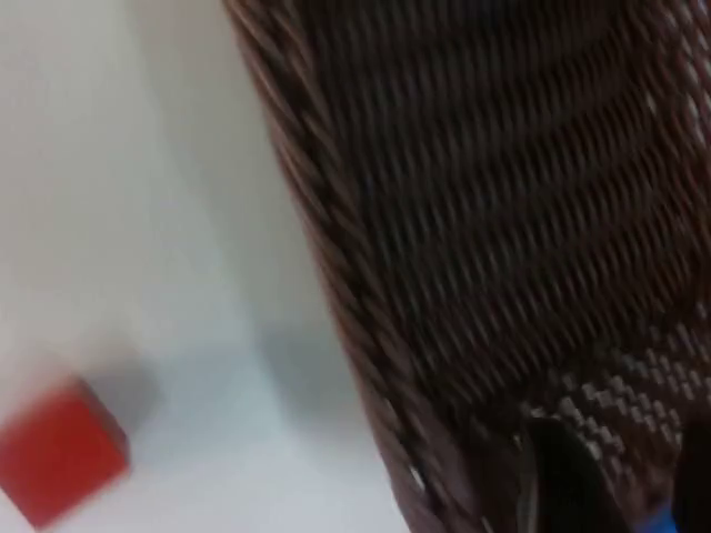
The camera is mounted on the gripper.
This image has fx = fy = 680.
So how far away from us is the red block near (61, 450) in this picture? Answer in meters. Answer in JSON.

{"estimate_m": 0.188}

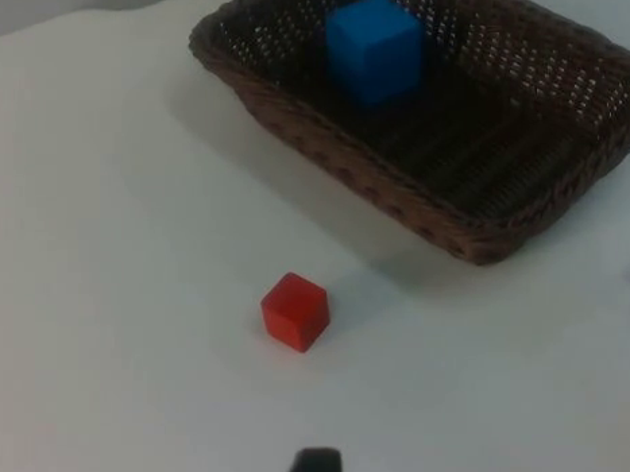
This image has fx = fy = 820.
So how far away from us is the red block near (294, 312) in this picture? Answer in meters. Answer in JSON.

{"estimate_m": 0.462}

